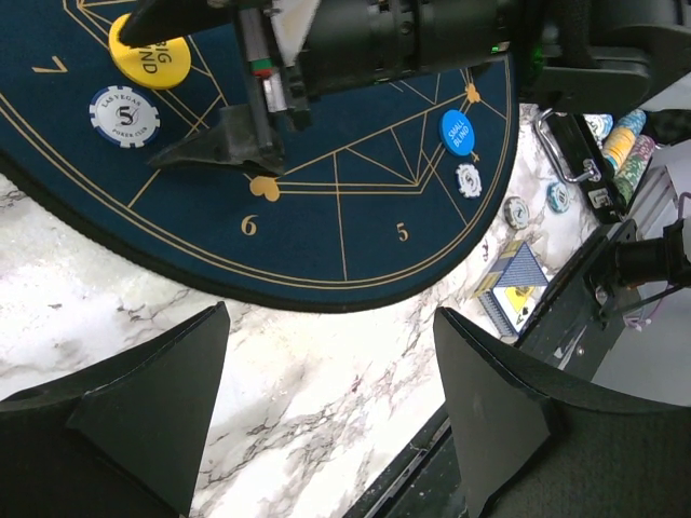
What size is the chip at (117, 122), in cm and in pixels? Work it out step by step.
True size ≈ 3.9 cm
Endpoints: (103, 137), (144, 96)
Size in the image = √((144 − 103)² + (137 − 96)²) = 58 px
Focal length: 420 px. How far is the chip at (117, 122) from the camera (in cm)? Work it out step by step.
Depth = focal length × true size / size in the image = 420 × 3.9 / 58 = 28.2 cm
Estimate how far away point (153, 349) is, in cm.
10.3
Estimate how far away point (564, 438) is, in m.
0.06
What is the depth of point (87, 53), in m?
0.26
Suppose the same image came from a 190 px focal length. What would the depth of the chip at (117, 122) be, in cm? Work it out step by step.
Depth = focal length × true size / size in the image = 190 × 3.9 / 58 = 12.8 cm
